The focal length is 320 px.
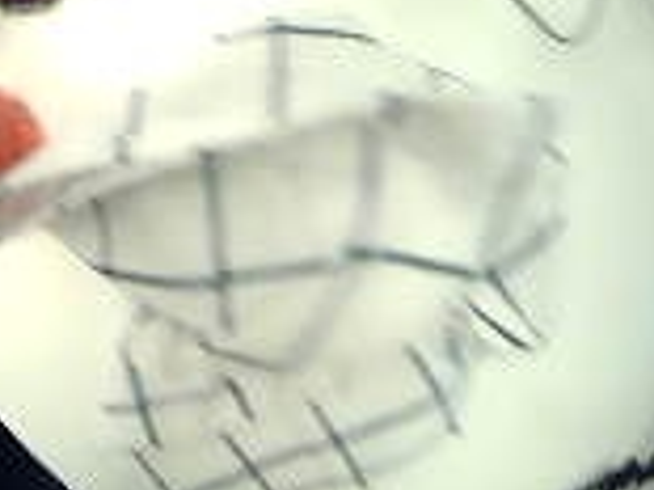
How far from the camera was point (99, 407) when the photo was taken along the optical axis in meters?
0.154

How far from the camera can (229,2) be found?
147 millimetres

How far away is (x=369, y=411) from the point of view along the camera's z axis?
167 mm

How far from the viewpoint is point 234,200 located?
0.496 ft

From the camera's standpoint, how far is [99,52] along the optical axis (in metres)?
0.139

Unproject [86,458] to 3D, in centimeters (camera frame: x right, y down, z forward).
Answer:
(-14.3, 15.8, 15.6)

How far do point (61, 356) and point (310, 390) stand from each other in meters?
0.151

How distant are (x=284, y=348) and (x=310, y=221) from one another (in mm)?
64

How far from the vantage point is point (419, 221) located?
0.541 feet

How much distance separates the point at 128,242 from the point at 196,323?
0.056m

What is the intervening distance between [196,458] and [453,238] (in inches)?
7.28

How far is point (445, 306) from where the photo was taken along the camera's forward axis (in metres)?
0.168

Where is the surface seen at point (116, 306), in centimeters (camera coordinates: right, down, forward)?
(-11.3, 3.9, 15.1)

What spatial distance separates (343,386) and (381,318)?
0.129 ft

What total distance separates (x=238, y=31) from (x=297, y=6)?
39mm

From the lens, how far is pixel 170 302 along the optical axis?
0.152m

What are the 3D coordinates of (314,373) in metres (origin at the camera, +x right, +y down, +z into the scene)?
(-0.004, 0.065, 0.163)

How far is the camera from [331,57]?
149mm
